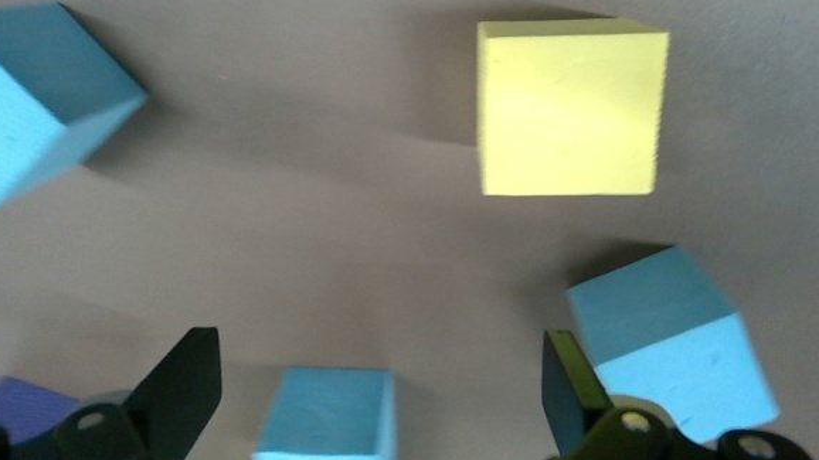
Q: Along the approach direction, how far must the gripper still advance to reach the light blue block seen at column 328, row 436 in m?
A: 0.099 m
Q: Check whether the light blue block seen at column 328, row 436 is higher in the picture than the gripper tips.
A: no
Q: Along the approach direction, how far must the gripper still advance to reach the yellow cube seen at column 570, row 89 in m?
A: 0.037 m
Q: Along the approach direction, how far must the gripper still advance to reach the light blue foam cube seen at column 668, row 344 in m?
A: 0.061 m
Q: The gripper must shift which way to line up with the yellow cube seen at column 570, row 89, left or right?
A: right
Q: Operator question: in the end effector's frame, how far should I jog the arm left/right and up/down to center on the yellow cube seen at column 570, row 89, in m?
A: right: 0.065 m, up: 0.082 m
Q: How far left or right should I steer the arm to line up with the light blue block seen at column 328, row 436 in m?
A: left: 0.033 m
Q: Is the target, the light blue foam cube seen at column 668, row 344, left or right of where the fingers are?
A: right
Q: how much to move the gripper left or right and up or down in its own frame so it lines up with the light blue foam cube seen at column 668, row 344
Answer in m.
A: right: 0.115 m, down: 0.023 m
